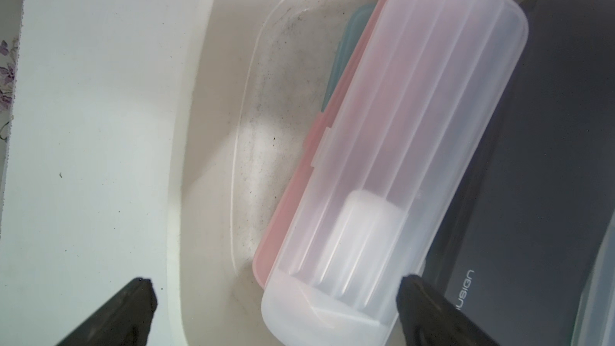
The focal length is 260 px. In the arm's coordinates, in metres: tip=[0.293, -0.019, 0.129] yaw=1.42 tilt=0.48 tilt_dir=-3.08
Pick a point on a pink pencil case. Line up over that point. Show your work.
Pink pencil case: pixel (267, 251)
Going straight down, the gripper lands at: (289, 232)
Error right in the image ~ -0.016 m
Error up in the image ~ -0.016 m
Image right, in the arm's axes = (cos(yaw), sin(yaw)) = (cos(1.42), sin(1.42)) = (0.150, 0.989)
Image up, in the arm's axes = (-sin(yaw), cos(yaw)) = (-0.989, 0.150)
Move = error right * image right + error up * image up = -0.016 * (0.150, 0.989) + (-0.016) * (-0.989, 0.150) = (0.013, -0.018) m
Goal = tip + move = (0.293, -0.019) + (0.013, -0.018) = (0.306, -0.037) m
Length of the move = sqrt(0.013**2 + (-0.018)**2) = 0.022 m
Lined up already (within 0.02 m)? 0.022 >= 0.02, so no
